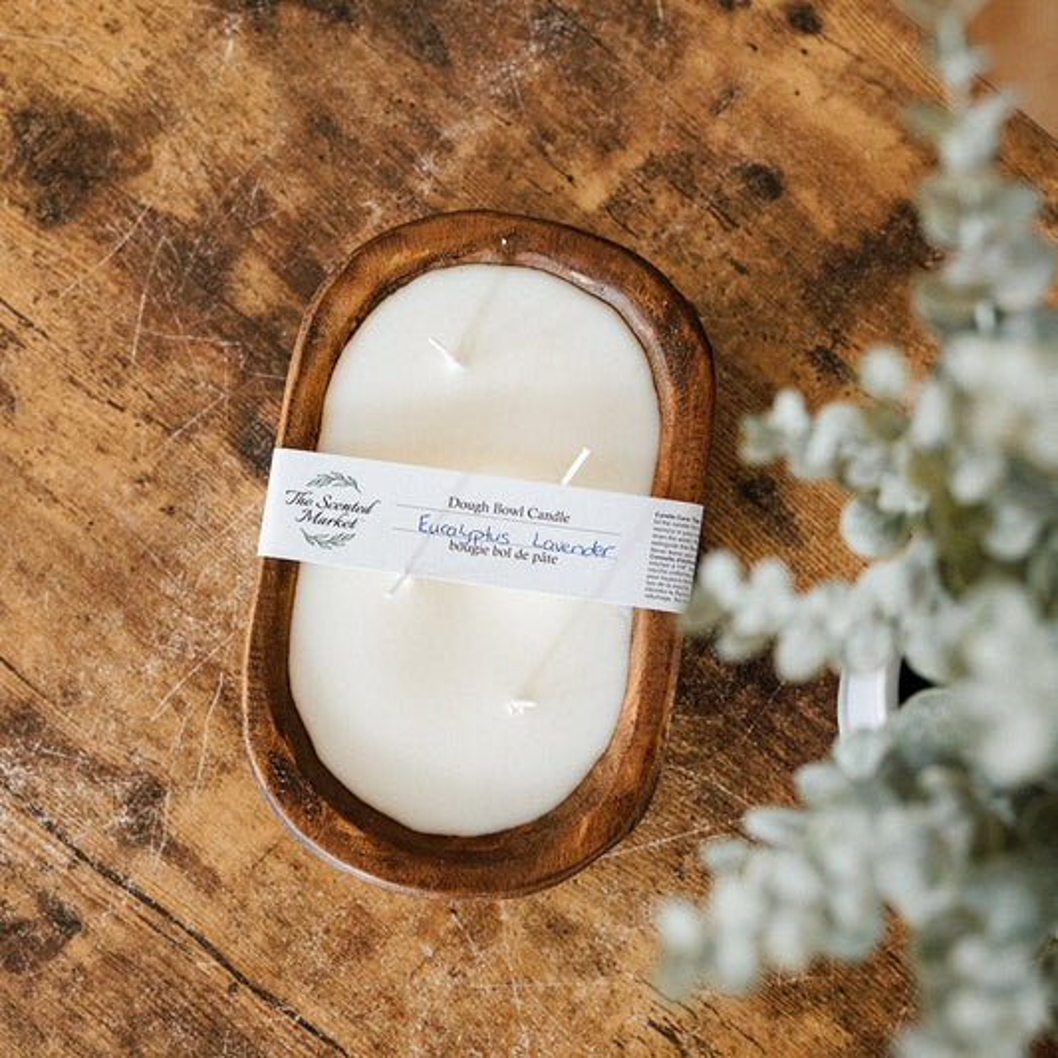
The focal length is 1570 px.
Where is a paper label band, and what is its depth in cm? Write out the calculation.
Position in the image: (481, 529)
Opposite edges: (266, 501), (695, 556)
Span in the image = √((695 - 266)² + (556 - 501)²) = 433 px
Real span ≈ 12.8 cm
Distance = focal length · real span / span in the image = 1570 · 12.8 / 433 = 46.4 cm
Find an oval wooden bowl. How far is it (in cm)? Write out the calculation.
Position in the image: (654, 630)
Opposite edges: (427, 892), (534, 225)
Span in the image = √((534 - 427)² + (892 - 225)²) = 676 px
Real span ≈ 19.7 cm
Distance = focal length · real span / span in the image = 1570 · 19.7 / 676 = 45.8 cm
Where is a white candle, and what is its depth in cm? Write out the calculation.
Position in the image: (453, 646)
Opposite edges: (433, 832), (513, 268)
Span in the image = √((513 - 433)² + (832 - 268)²) = 570 px
Real span ≈ 16.9 cm
Distance = focal length · real span / span in the image = 1570 · 16.9 / 570 = 46.5 cm
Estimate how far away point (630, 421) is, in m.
0.468
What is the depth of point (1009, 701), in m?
0.284
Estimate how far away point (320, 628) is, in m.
0.467
